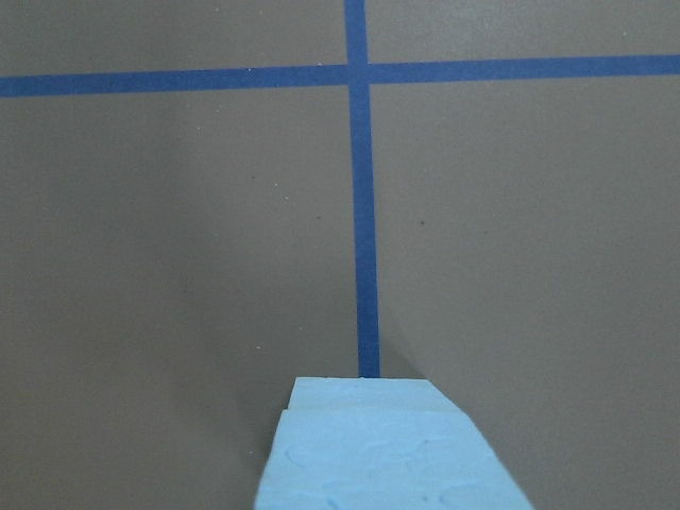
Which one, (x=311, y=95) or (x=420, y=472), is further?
(x=311, y=95)

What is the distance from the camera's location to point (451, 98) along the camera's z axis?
9.31 inches

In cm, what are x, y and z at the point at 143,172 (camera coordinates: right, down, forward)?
(-9.3, -4.0, 23.3)

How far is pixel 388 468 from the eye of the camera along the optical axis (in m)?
0.129

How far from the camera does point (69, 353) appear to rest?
0.229 meters

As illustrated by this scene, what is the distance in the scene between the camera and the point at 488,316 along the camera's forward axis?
0.232 metres

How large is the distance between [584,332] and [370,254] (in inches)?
4.21

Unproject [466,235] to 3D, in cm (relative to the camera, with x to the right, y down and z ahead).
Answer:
(6.0, -1.0, 23.3)

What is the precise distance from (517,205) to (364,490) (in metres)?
0.162

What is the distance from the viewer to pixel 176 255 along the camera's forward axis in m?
0.232

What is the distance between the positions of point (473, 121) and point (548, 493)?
0.582 ft

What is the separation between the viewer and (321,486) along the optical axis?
119mm

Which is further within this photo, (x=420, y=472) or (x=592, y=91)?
(x=592, y=91)

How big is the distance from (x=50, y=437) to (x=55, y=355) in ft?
0.124

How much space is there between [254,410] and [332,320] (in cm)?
5.5

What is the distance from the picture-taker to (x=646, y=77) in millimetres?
237

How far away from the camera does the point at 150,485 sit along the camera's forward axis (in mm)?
226

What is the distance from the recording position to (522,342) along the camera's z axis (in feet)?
0.758

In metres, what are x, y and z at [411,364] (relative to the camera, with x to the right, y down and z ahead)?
(0.033, 0.050, 0.230)

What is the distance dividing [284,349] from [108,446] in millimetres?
92

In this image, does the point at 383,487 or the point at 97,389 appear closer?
the point at 383,487
